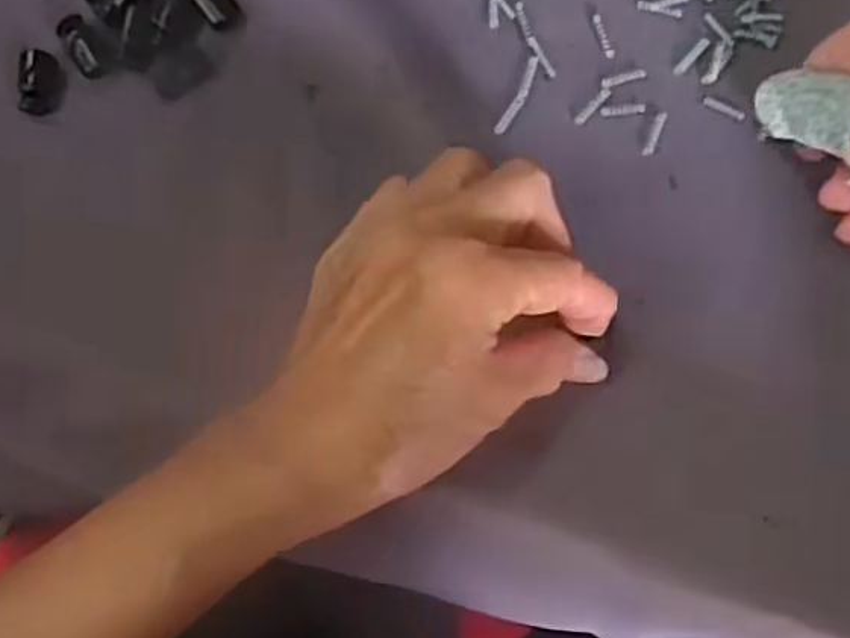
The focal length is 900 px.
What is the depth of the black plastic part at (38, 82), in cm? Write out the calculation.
Edge pixels: (40, 48), (40, 117)
Actual size ≈ 2.4 cm
Size in the image = 117 - 48 = 69 px
Distance from the camera = focal length · actual size / size in the image = 900 · 2.4 / 69 = 31.3 cm
